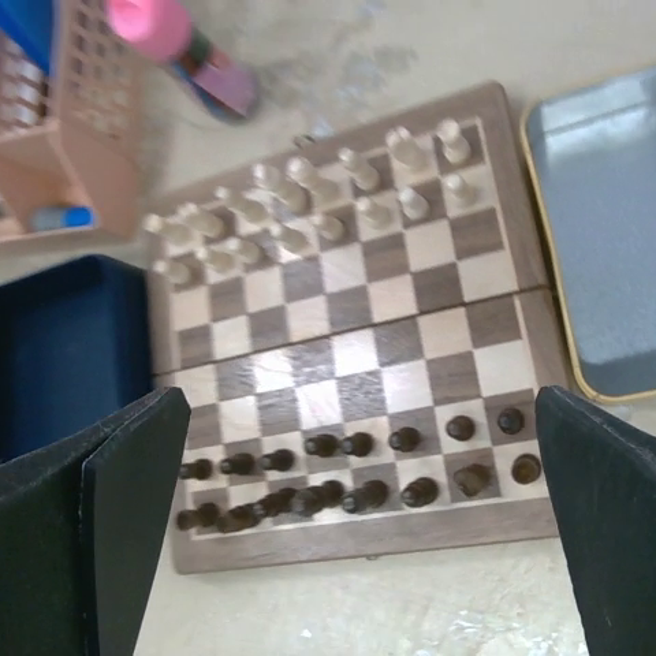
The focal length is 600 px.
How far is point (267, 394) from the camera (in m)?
0.407
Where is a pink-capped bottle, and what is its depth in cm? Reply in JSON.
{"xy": [183, 47], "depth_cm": 39.4}
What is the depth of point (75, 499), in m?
0.092
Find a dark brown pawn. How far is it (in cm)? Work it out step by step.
Location: (365, 498)
Edge pixels: (343, 509), (387, 487)
Size in the image = sqrt((387 - 343)^2 + (509 - 487)^2) = 49 px
True size: about 3.0 cm
Distance = focal length * true size / size in the image = 600 * 3.0 / 49 = 36.7 cm
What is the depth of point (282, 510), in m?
0.387
